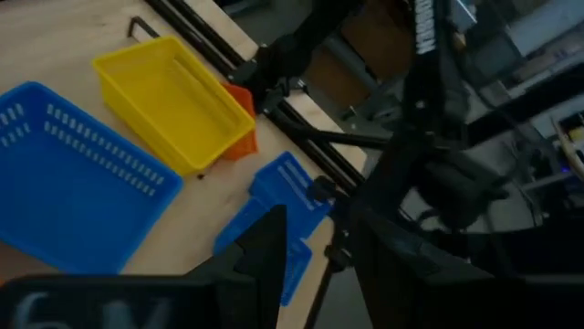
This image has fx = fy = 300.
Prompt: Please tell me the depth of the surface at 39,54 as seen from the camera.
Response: About 457 mm.

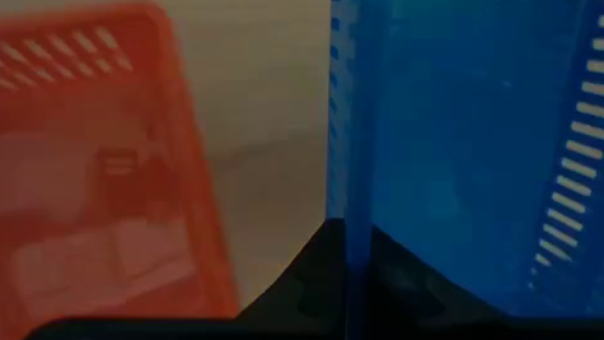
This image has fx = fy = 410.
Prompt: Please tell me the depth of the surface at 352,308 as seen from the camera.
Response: About 84 mm.

